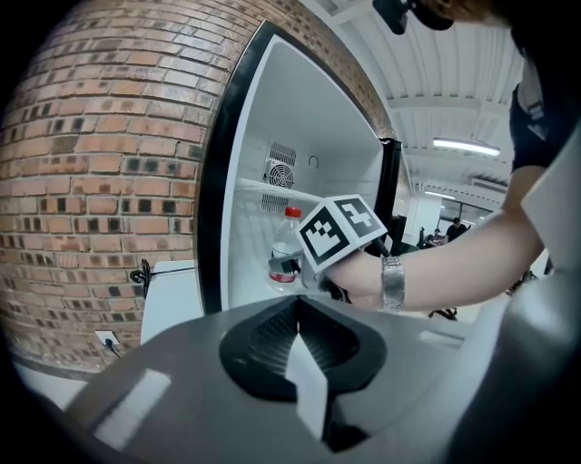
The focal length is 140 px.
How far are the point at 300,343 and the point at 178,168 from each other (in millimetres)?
552

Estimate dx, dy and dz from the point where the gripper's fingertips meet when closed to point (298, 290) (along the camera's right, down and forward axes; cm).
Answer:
(0.2, 8.5, 18.5)

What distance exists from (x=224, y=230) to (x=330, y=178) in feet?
1.356

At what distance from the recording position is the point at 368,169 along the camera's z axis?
350 mm

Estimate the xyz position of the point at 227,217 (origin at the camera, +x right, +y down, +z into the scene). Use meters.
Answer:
(-0.062, -0.011, 0.121)

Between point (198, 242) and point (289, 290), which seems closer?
point (198, 242)

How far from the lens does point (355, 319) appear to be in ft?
0.217

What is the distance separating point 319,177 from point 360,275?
1.319ft

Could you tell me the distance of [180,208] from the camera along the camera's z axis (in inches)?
14.13

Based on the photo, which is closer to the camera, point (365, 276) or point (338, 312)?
point (338, 312)

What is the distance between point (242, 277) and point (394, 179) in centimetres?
47.9

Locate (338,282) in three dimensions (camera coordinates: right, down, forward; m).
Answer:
(0.054, 0.065, 0.156)

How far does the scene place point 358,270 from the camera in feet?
0.471

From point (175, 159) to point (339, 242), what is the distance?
49.3cm

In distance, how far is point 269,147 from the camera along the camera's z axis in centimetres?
32.9

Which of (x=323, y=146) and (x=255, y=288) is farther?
(x=323, y=146)

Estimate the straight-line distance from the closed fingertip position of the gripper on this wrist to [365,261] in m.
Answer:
0.085

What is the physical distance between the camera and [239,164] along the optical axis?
0.294 m

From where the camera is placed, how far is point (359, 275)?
0.142 m

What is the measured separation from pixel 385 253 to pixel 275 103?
1.083ft

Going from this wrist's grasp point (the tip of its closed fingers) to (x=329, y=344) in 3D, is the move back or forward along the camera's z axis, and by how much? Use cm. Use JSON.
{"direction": "back", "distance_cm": 3.9}

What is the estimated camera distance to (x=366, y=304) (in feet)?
0.486

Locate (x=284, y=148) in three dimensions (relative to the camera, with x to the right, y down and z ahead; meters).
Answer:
(-0.026, -0.233, 0.357)

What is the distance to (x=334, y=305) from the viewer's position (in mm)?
85

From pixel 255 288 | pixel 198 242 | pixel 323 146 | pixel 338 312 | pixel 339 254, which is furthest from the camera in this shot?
pixel 323 146

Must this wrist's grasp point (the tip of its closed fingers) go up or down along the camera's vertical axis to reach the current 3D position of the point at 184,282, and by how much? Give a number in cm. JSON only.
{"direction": "down", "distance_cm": 10.0}

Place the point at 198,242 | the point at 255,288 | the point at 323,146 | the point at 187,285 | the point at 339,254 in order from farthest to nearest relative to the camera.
the point at 323,146, the point at 187,285, the point at 255,288, the point at 339,254, the point at 198,242
